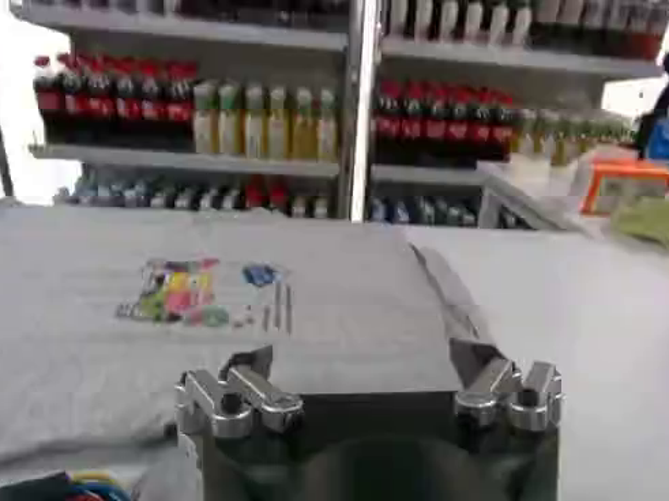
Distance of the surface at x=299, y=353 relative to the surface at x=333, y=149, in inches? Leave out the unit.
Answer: 42.6
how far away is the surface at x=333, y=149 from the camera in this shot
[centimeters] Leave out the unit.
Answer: 136.2
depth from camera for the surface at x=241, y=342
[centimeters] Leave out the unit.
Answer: 36.0
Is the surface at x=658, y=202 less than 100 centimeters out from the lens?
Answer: yes
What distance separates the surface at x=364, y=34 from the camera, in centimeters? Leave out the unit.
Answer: 112.1
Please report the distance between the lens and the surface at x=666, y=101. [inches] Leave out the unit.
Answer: 44.5
